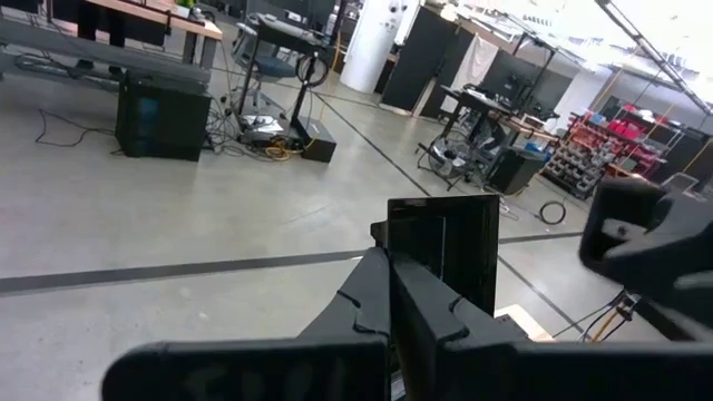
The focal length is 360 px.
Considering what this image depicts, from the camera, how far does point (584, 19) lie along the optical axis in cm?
507.6

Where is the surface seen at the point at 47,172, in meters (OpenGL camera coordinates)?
(-1.689, 0.171, -1.930)

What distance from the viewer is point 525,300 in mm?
2554

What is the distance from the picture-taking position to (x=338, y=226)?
2.497m

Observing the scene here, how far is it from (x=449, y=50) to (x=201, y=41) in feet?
12.096

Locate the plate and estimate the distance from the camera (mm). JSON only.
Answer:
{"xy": [447, 251], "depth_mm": 129}

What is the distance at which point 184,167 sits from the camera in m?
2.431

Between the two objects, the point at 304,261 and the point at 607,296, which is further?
the point at 607,296

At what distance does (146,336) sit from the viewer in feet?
4.465

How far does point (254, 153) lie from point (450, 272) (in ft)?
9.928

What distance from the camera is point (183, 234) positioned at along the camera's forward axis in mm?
1903

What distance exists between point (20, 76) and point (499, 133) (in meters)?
4.439

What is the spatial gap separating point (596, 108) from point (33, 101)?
6.411 m

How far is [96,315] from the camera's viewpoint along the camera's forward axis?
136.1cm

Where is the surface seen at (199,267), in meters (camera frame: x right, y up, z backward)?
(-0.777, -0.312, -1.749)

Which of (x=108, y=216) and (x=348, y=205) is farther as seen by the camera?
(x=348, y=205)

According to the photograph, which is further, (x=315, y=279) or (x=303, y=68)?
(x=303, y=68)

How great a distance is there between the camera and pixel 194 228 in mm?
1964
